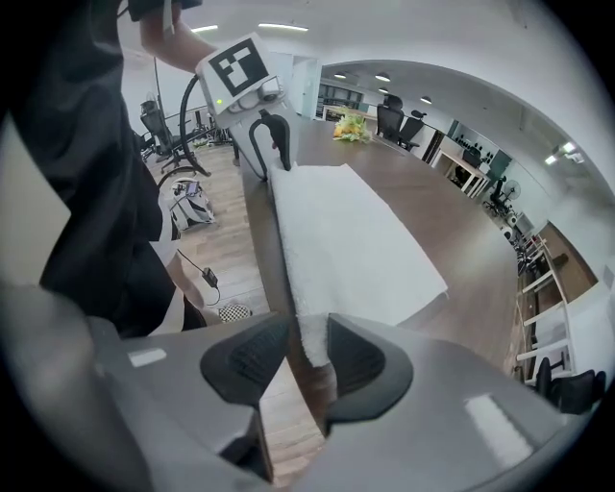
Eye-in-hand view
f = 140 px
**Work out how far the surface at (223, 145) is from the camera's viewpoint. Use millimeters. Leave out the unit.**
2248

**Depth of the surface at (327, 292) from the viewer, in millimeters? Leave out the unit.**
130

**distance from camera to the surface at (214, 301), in millimeters? Leave out the unit.**
766

